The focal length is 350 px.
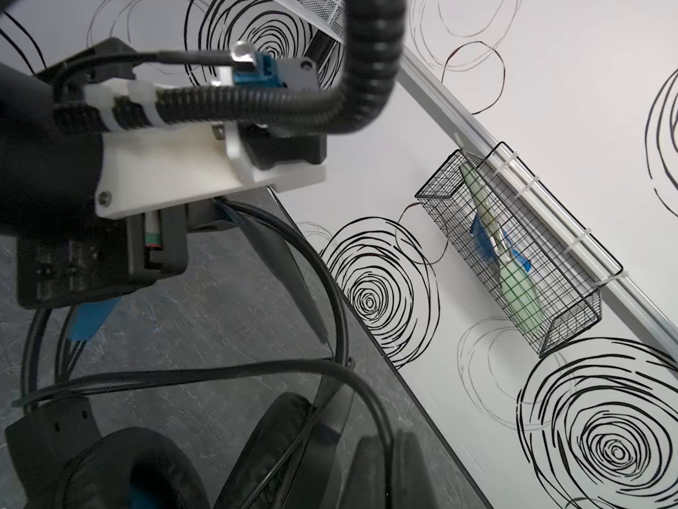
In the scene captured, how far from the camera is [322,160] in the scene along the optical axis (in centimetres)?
14.9

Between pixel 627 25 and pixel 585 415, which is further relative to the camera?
pixel 585 415

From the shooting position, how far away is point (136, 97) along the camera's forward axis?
4.70 inches

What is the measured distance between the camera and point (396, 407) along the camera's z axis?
25.49 inches

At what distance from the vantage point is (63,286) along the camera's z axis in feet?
0.542

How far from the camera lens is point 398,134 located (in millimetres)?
713

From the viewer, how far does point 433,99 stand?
60.5cm

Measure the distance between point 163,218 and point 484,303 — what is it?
59.8 cm

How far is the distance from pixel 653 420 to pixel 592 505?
180 millimetres

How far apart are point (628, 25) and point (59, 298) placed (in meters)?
0.690

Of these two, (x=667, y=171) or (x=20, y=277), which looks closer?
(x=20, y=277)

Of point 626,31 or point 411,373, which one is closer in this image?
point 626,31

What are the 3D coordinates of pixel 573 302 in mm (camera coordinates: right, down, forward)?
(367, 71, 504)

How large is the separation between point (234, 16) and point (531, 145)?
554 millimetres

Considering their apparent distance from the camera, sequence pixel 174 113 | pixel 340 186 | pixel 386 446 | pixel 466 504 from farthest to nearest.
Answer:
pixel 340 186 > pixel 466 504 > pixel 174 113 > pixel 386 446

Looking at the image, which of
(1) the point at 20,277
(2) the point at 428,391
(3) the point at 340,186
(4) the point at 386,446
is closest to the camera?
(4) the point at 386,446

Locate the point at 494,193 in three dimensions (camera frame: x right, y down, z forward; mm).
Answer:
(266, -96, 567)

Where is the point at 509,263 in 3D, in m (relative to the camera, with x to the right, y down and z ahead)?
(0.220, 0.011, 0.424)

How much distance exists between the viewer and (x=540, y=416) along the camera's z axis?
59.0cm

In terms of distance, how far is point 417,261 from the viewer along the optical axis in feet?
2.346

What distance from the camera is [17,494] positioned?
1.118 feet

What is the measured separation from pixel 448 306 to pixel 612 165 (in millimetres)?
359

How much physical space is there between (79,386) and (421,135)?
623mm
